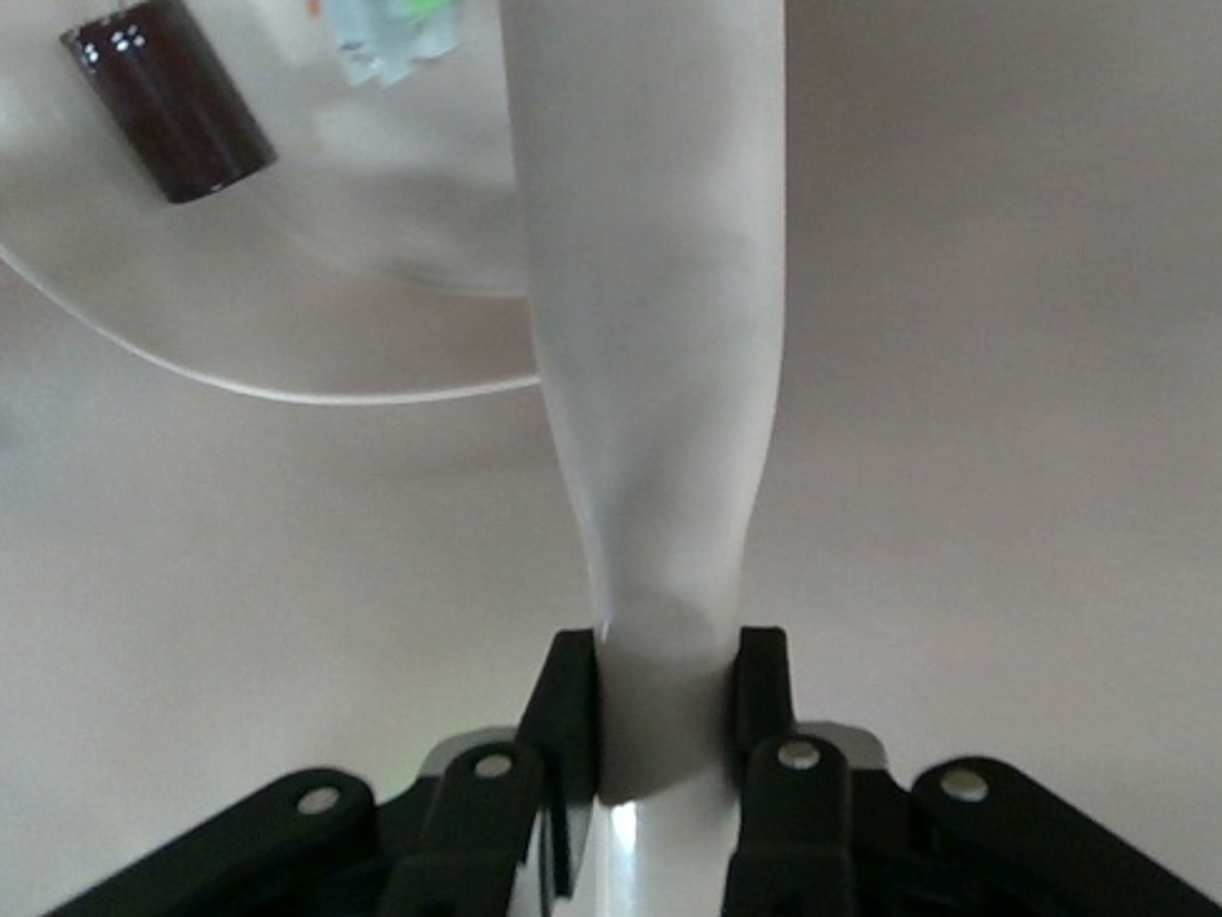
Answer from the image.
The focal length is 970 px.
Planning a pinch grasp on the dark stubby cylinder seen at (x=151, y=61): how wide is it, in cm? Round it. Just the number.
3
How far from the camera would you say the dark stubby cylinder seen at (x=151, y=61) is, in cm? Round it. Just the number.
27
